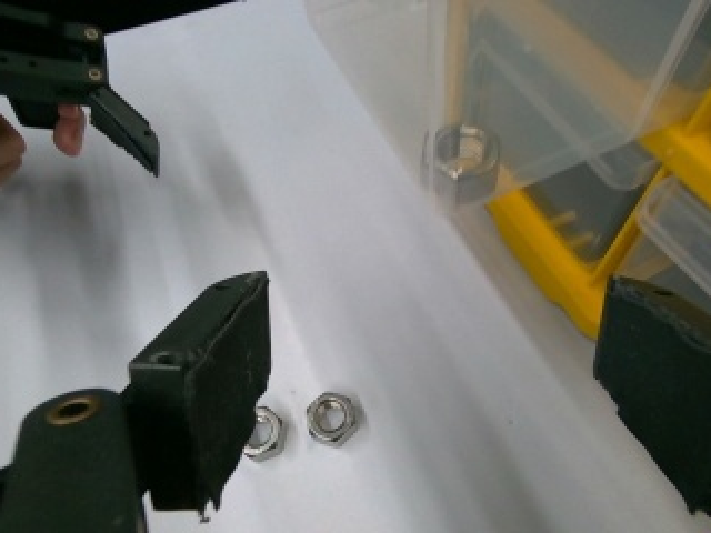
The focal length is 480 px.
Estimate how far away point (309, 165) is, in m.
0.313
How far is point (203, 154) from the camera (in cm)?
32.1
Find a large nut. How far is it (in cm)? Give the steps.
Pixel: (332, 427)
Opposite edges: (313, 437), (350, 399)
Span in pixels = sqrt((350 - 313)**2 + (437 - 399)**2) = 53 px
Physical span ~ 2.3 cm
Depth = focal length * physical span / span in pixels = 480 * 2.3 / 53 = 20.8 cm
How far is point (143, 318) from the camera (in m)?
0.258
